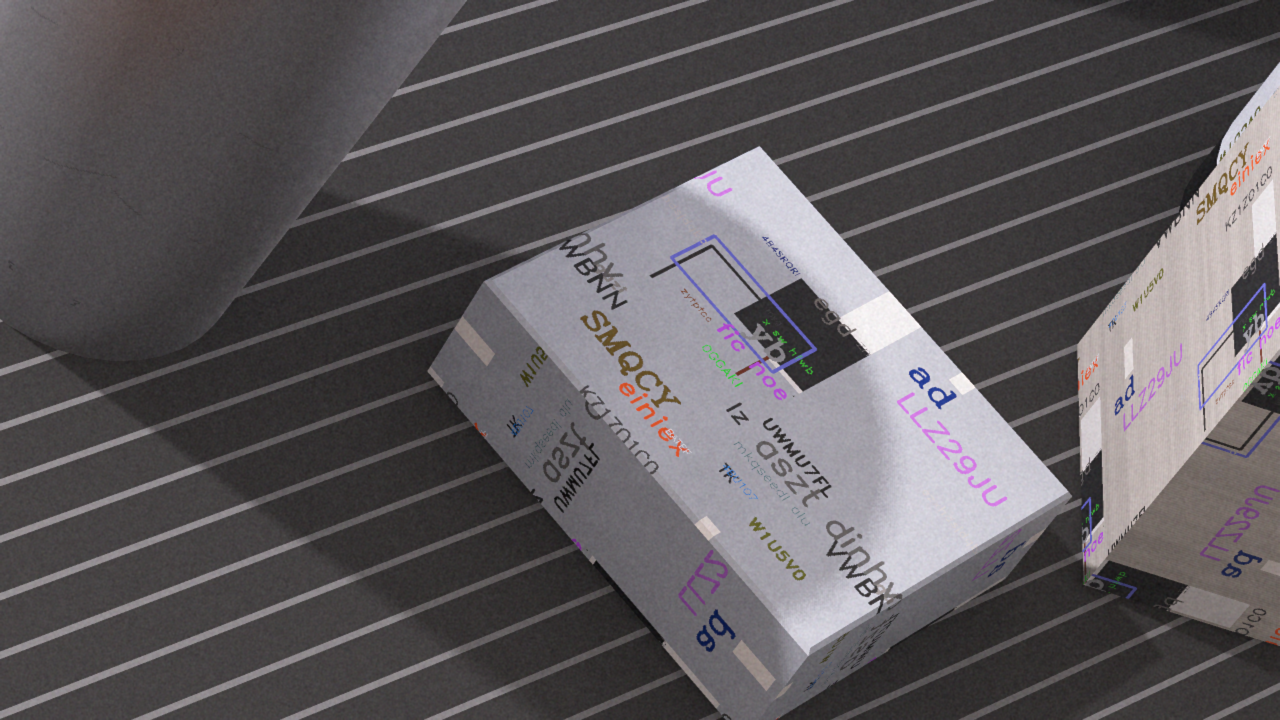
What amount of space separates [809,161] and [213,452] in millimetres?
151

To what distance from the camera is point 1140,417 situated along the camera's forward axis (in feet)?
2.777

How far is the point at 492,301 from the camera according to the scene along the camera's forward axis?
2.616 feet

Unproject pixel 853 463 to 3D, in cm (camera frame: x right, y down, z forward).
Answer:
(3.5, 1.7, 80.6)

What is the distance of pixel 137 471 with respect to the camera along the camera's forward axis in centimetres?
77.7

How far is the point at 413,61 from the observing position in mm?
742

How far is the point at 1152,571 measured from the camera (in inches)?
33.24

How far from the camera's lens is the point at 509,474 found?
809 millimetres

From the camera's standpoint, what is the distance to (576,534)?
804 millimetres

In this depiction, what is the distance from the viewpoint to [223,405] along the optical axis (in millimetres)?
793

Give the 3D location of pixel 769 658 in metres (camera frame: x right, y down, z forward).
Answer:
(0.021, 0.048, 0.783)

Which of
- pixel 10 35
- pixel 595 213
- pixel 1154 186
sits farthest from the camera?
pixel 1154 186

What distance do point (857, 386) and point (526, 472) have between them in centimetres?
5.8

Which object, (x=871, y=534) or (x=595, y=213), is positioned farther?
(x=595, y=213)

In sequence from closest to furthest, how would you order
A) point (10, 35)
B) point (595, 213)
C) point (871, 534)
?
point (10, 35) → point (871, 534) → point (595, 213)

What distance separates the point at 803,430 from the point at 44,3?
0.152 meters

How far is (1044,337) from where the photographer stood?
0.884 m

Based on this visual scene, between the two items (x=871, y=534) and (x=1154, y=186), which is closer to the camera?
(x=871, y=534)

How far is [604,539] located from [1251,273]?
0.392ft

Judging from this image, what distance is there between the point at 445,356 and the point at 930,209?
0.122 meters

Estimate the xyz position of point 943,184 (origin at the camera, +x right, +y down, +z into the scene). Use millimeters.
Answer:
(56, -32, 897)

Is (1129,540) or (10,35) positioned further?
(1129,540)

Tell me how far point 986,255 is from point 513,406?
0.409ft
